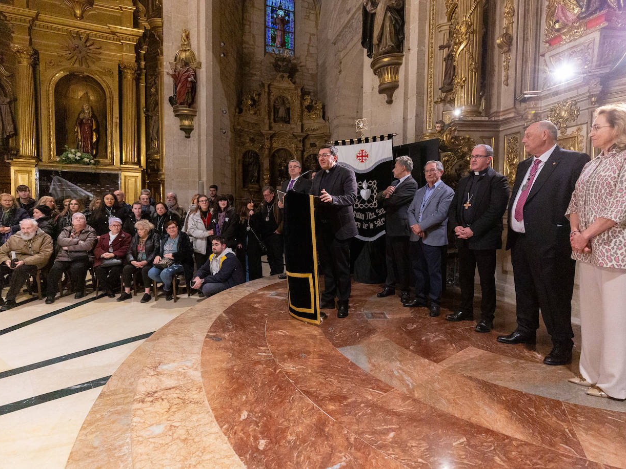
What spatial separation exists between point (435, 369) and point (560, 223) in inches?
49.1

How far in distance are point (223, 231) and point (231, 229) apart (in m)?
0.13

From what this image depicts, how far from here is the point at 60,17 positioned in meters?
10.1

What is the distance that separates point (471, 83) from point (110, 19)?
10704mm

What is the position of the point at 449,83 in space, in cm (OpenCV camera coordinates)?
(197, -218, 532)

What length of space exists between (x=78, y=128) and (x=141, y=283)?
7.34 metres

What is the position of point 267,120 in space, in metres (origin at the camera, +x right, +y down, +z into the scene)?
(-1.56, -3.94, 12.71)

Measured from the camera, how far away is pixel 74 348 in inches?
137

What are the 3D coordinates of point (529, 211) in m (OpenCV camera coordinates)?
(1.48, -0.16, 2.51)

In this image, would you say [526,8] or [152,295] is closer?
[526,8]

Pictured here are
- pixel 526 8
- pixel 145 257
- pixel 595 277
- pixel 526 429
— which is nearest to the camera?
pixel 526 429

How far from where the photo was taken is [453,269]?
16.5ft

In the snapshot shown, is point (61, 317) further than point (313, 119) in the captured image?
No

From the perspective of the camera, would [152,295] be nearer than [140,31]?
Yes

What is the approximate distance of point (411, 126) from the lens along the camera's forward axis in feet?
20.5

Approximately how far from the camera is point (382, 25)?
21.3 ft

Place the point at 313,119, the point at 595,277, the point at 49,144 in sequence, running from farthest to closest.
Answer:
1. the point at 313,119
2. the point at 49,144
3. the point at 595,277

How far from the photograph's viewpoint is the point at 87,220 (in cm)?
634

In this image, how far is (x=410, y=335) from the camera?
2854 millimetres

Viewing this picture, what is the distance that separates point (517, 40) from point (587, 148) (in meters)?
1.80

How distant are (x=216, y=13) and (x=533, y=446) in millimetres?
10651

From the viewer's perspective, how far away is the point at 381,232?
5010 millimetres

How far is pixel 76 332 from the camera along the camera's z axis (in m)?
3.94
